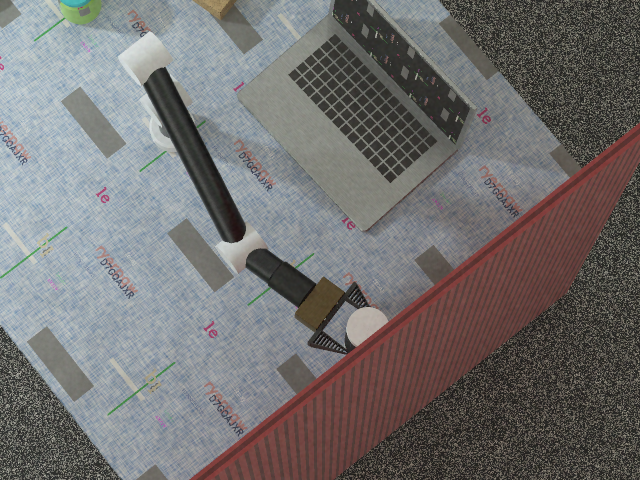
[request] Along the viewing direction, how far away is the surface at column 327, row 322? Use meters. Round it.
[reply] roughly 3.7 metres
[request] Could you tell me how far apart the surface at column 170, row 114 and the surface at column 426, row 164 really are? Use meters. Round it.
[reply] roughly 0.5 metres
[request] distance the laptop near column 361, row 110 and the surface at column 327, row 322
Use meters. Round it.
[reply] roughly 0.4 metres
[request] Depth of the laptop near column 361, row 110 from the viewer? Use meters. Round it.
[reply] roughly 3.9 metres
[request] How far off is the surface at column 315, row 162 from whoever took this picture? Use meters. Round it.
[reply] roughly 3.9 metres
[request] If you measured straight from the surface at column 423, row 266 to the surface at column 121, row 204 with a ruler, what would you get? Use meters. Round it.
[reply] roughly 0.5 metres
